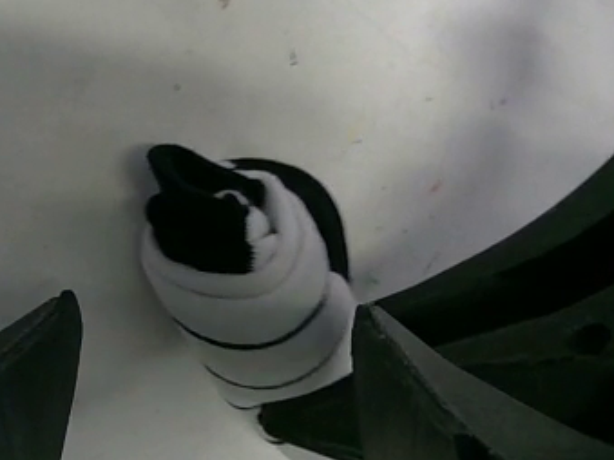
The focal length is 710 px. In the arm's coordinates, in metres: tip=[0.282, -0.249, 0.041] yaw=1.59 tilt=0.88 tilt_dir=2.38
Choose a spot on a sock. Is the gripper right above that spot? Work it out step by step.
Sock: at (243, 245)
Going straight down, the gripper lands at: (192, 304)
Gap right in the picture ≈ 0.008 m
Gap up in the picture ≈ 0.014 m
Picture right, in the arm's axes = (cos(yaw), sin(yaw)) = (cos(1.59), sin(1.59)) = (-0.019, 1.000)
Picture up, in the arm's axes = (-sin(yaw), cos(yaw)) = (-1.000, -0.019)
Move = gap right × picture right + gap up × picture up = 0.008 × (-0.019, 1.000) + 0.014 × (-1.000, -0.019) = (-0.014, 0.008) m
Goal = tip + move = (0.282, -0.249) + (-0.014, 0.008) = (0.268, -0.241) m
Length of the move = √((-0.014)² + 0.008²) = 0.016 m
Lined up (within 0.02 m)? 0.016 < 0.02, so yes
